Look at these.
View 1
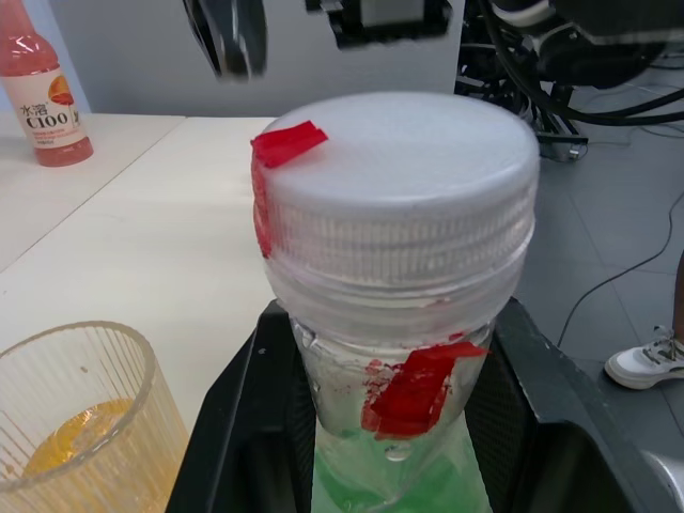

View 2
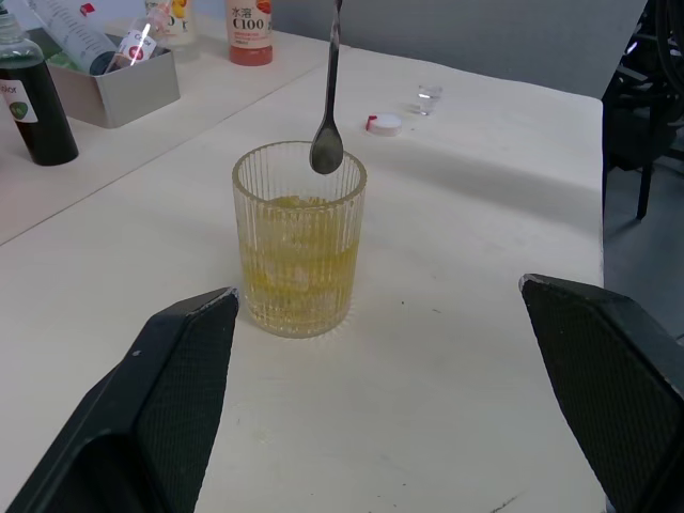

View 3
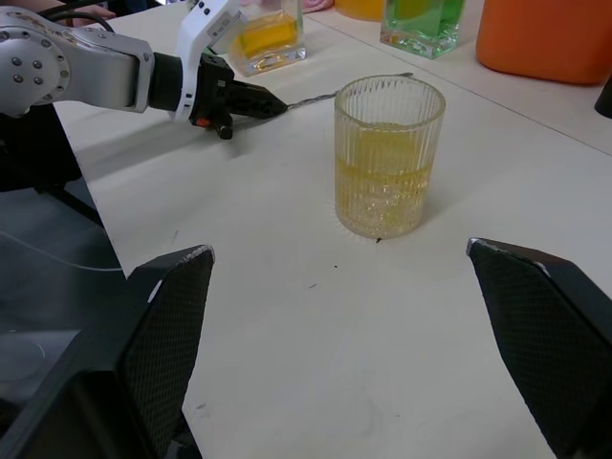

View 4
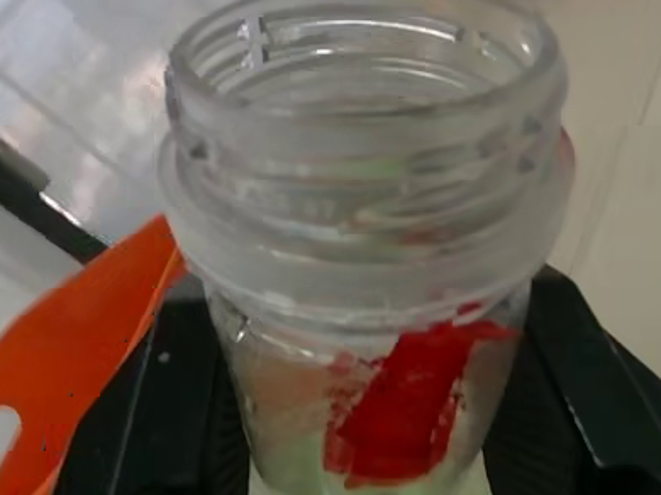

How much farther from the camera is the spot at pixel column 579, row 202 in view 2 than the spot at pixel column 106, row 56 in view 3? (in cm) 9.3
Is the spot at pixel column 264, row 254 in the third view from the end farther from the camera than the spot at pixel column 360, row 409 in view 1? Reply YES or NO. YES
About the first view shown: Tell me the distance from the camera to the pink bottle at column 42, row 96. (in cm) 46.4
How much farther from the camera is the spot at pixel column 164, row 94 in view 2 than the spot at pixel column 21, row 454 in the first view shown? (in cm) 30.9
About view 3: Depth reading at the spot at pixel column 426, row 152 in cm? 23.8
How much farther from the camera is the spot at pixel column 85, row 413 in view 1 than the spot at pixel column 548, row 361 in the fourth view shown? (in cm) 12.0
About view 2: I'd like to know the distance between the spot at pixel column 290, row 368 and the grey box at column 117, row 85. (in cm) 35.2
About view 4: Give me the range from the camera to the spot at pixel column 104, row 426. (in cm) 6.1
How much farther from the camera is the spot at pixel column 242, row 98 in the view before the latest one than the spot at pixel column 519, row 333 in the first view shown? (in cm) 30.5
